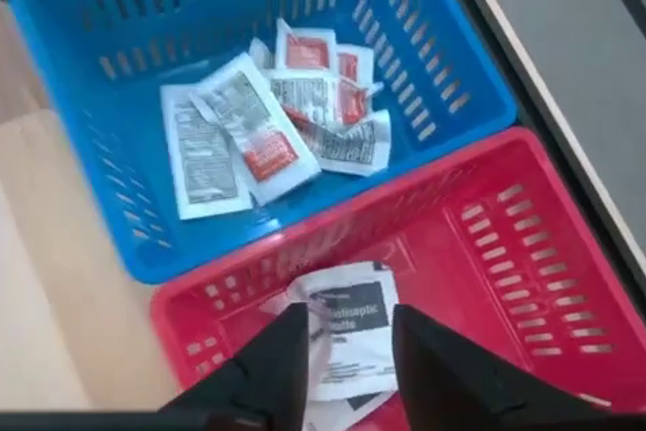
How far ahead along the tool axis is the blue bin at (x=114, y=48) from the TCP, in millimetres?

101 mm.

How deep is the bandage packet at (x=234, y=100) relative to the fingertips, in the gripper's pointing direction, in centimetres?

11.2 cm.

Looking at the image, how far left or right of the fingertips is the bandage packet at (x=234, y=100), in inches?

Left 1.7 in.

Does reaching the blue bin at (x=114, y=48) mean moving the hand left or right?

Left.

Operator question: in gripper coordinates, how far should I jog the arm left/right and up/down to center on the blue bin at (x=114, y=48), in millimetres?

Left 91 mm / up 68 mm.

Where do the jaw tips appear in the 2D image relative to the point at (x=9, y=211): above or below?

Below.

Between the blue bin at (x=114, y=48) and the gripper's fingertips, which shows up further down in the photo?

The gripper's fingertips.

